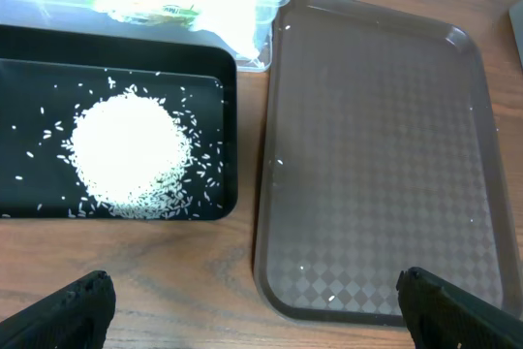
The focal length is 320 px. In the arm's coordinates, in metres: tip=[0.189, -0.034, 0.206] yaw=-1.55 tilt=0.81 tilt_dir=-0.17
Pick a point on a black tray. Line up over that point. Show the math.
Black tray: pixel (15, 69)
Where the gripper would land: (206, 285)
Error right in the image ≈ -0.212 m
Error up in the image ≈ 0.211 m
Image right, in the arm's axes = (cos(yaw), sin(yaw)) = (cos(-1.55), sin(-1.55)) = (0.021, -1.000)
Image up, in the arm's axes = (-sin(yaw), cos(yaw)) = (1.000, 0.021)
Move = error right * image right + error up * image up = -0.212 * (0.021, -1.000) + 0.211 * (1.000, 0.021) = (0.207, 0.216) m
Target = tip + move = (0.189, -0.034) + (0.207, 0.216) = (0.396, 0.182) m
Length of the move = sqrt(0.207^2 + 0.216^2) = 0.299 m
Lined up before moving (within 0.02 m)? 0.299 >= 0.02, so no
